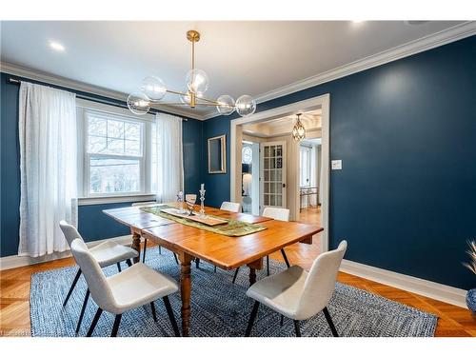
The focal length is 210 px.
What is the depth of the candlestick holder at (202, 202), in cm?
206.9
